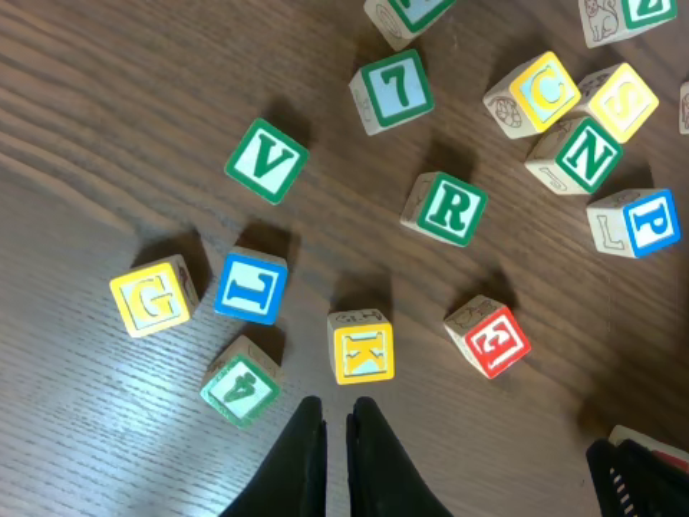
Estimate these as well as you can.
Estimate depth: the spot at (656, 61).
27.4 centimetres.
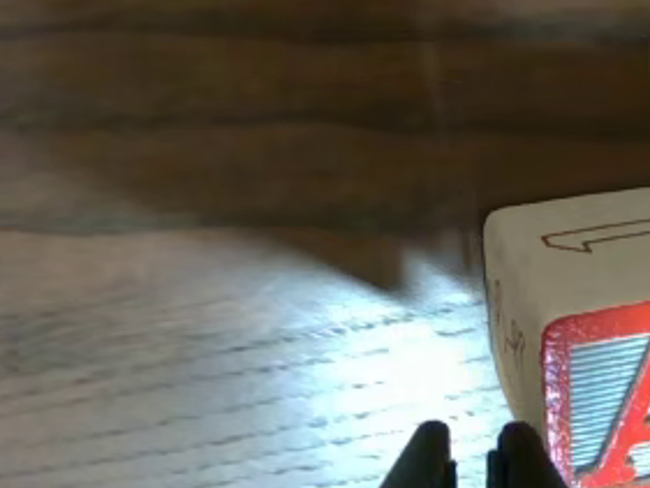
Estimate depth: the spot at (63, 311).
11.3 centimetres.
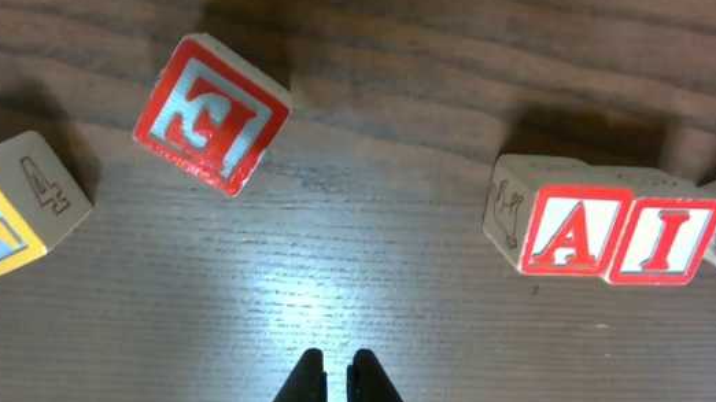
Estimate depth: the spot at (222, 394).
17.9 centimetres.
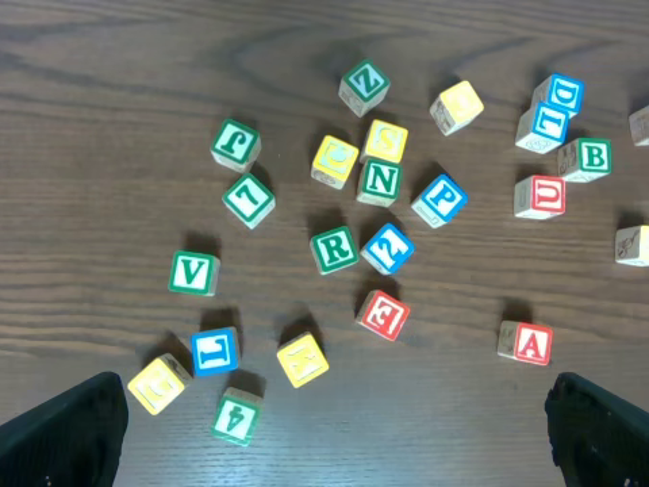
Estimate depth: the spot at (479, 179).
39.2 centimetres.
